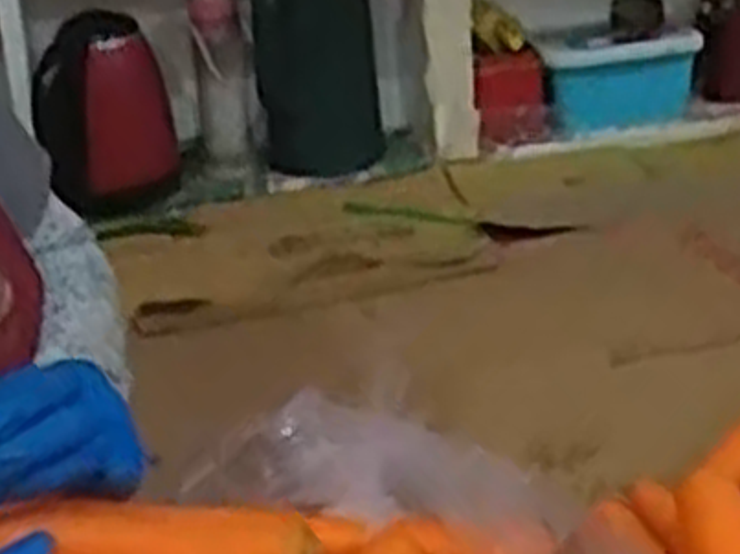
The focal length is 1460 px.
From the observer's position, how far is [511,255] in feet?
4.748

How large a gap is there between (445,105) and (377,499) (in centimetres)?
88.5

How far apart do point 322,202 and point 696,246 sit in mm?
394

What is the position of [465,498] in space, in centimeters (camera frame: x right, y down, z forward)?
(5.6, 13.2, 89.5)

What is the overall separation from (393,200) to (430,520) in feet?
2.412

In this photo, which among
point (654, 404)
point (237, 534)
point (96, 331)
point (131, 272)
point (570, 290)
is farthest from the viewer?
point (131, 272)

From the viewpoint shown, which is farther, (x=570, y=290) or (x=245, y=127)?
(x=245, y=127)

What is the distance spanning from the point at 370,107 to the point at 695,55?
15.39 inches

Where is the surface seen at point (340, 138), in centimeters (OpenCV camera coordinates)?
(-3.5, -16.4, 173.1)

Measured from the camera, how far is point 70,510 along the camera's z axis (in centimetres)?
69.1

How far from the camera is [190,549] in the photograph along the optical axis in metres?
0.664

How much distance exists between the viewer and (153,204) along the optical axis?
5.384 feet

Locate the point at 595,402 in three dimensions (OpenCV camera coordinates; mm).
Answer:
(168, 94, 1126)

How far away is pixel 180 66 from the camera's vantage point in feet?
5.608

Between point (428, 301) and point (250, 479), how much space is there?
0.455 metres

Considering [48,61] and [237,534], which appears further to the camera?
[48,61]

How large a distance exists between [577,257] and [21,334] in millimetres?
721

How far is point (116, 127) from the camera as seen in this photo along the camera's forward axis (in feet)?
5.585

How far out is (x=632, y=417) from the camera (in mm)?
1111

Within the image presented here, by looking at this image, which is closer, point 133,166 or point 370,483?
point 370,483

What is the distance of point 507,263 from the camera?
1.424 meters

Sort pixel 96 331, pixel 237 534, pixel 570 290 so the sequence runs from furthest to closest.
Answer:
pixel 570 290 > pixel 96 331 > pixel 237 534

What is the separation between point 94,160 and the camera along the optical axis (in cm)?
170.7
